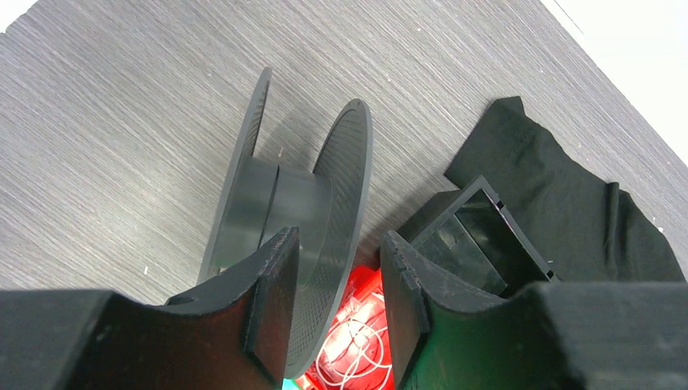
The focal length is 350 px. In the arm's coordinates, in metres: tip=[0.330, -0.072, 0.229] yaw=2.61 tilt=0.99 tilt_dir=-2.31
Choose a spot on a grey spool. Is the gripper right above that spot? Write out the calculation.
Grey spool: pixel (323, 214)
Where the gripper would land: (277, 231)
Offset right in the image: about 0.013 m
Offset up in the image: about 0.013 m
Image right, in the arm's axes = (cos(yaw), sin(yaw)) = (cos(2.61), sin(2.61)) = (-0.862, 0.507)
Image up, in the arm's axes = (-sin(yaw), cos(yaw)) = (-0.507, -0.862)
Move = offset right * image right + offset up * image up = 0.013 * (-0.862, 0.507) + 0.013 * (-0.507, -0.862) = (-0.018, -0.005) m
Goal = tip + move = (0.330, -0.072) + (-0.018, -0.005) = (0.312, -0.077) m
Length of the move = sqrt((-0.018)^2 + (-0.005)^2) = 0.019 m
Lined up (within 0.02 m)? 0.019 < 0.02, so yes
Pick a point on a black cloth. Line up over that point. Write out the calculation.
Black cloth: pixel (591, 233)
Where the gripper would land: (277, 231)
Offset right in the image: about 0.385 m
Offset up in the image: about -0.003 m
Image right, in the arm's axes = (cos(yaw), sin(yaw)) = (cos(2.61), sin(2.61)) = (-0.862, 0.507)
Image up, in the arm's axes = (-sin(yaw), cos(yaw)) = (-0.507, -0.862)
Move = offset right * image right + offset up * image up = 0.385 * (-0.862, 0.507) + (-0.003) * (-0.507, -0.862) = (-0.330, 0.198) m
Goal = tip + move = (0.330, -0.072) + (-0.330, 0.198) = (0.000, 0.126) m
Length of the move = sqrt((-0.330)^2 + 0.198^2) = 0.385 m
Lined up to begin with (within 0.02 m)? 0.385 >= 0.02, so no
